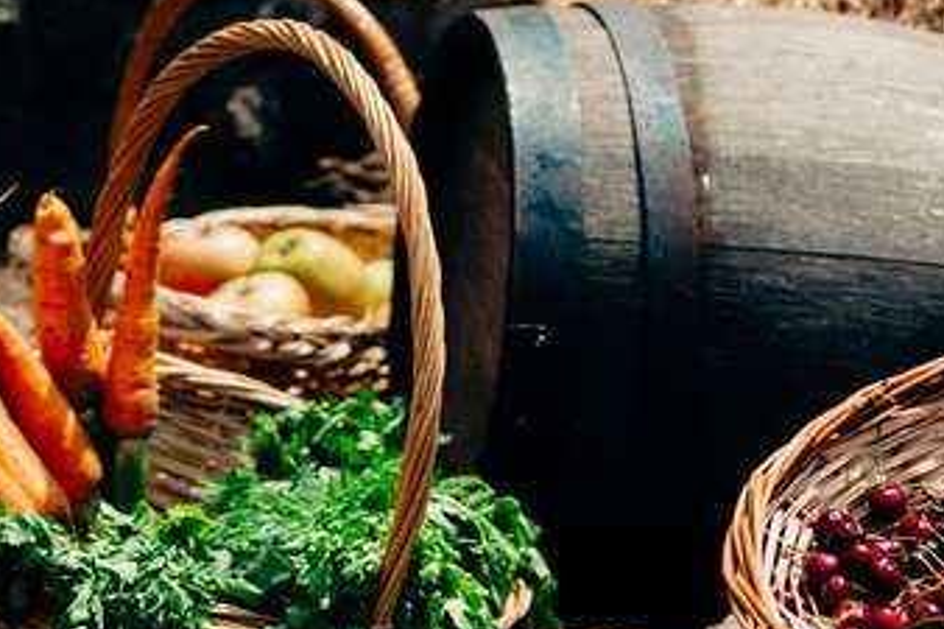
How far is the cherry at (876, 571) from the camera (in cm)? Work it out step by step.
Opposite edges: (849, 550), (903, 587)
Real size ≈ 9.2 cm
Size in pixels = √((903 - 849)² + (587 - 550)²) = 65 px
Focal length ≈ 2040 px
Distance from the camera = focal length × real size / size in pixels = 2040 × 9.2 / 65 = 288.7 cm
